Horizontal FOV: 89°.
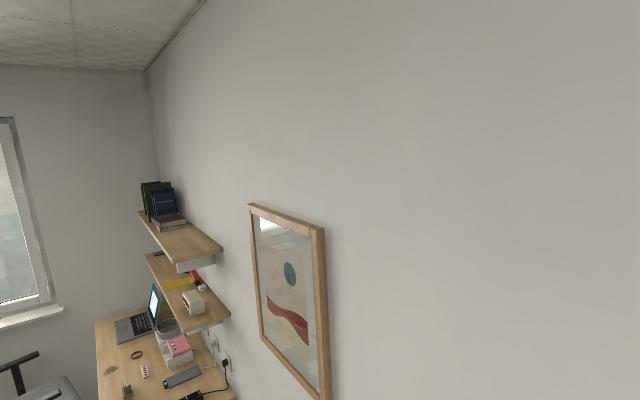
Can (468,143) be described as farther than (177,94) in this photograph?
No

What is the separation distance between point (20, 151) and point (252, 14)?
7.147 feet

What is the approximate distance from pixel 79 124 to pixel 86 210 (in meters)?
0.601

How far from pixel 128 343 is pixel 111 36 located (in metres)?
1.834

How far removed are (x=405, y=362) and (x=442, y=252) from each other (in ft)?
0.848

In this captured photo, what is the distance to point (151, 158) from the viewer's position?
8.271ft

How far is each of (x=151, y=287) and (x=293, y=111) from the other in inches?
96.10

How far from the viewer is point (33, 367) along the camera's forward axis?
2280mm

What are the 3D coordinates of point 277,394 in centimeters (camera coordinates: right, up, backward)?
(-16.0, -73.4, -122.9)

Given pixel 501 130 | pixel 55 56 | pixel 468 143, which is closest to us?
pixel 501 130

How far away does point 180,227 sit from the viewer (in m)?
1.823

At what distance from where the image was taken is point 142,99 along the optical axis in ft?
7.974

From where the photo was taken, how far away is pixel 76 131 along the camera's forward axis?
2.232 metres

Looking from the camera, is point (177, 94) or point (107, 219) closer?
point (177, 94)

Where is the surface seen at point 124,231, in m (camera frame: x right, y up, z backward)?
(-1.493, -0.241, -2.485)

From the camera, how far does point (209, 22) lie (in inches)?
46.80

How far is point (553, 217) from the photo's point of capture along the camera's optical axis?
15.21 inches

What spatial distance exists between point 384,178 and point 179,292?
1581mm

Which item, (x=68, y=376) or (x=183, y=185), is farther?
(x=68, y=376)

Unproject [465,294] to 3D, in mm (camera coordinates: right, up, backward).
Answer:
(224, -145, -500)

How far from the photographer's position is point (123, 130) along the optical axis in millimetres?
2389

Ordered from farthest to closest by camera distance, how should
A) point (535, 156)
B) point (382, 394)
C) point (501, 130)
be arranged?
point (382, 394)
point (501, 130)
point (535, 156)

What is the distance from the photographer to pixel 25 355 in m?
2.245
